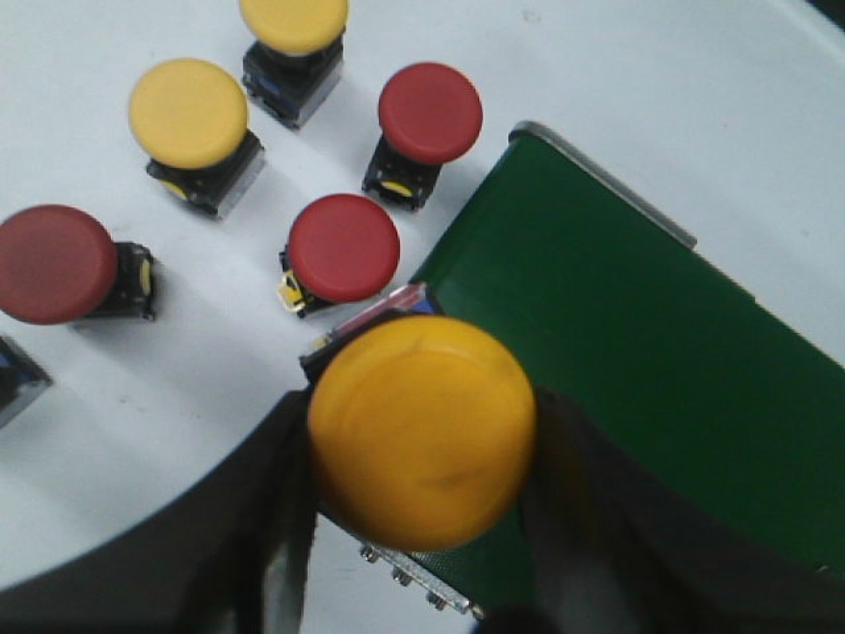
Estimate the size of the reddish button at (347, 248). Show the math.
Physical size ≈ 3.8 cm
Endpoints: (287, 248), (399, 248)
Size in the image = 399 − 287 = 112 px
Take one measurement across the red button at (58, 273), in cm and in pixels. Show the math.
Physical size ≈ 3.7 cm
Endpoints: (58, 205), (58, 322)
Size in the image = 322 − 205 = 117 px
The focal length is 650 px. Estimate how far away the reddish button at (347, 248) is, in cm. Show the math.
Distance from the camera = focal length × physical size ÷ size in the image = 650 × 3.8 ÷ 112 = 22.1 cm
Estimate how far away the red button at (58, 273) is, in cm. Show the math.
Distance from the camera = focal length × physical size ÷ size in the image = 650 × 3.7 ÷ 117 = 20.6 cm
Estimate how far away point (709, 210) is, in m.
0.332
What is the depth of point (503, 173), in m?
0.243
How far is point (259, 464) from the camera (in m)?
0.092
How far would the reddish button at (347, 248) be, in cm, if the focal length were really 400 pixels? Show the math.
Distance from the camera = focal length × physical size ÷ size in the image = 400 × 3.8 ÷ 112 = 13.6 cm
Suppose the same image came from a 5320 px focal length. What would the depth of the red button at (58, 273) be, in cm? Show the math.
Distance from the camera = focal length × physical size ÷ size in the image = 5320 × 3.7 ÷ 117 = 168.2 cm
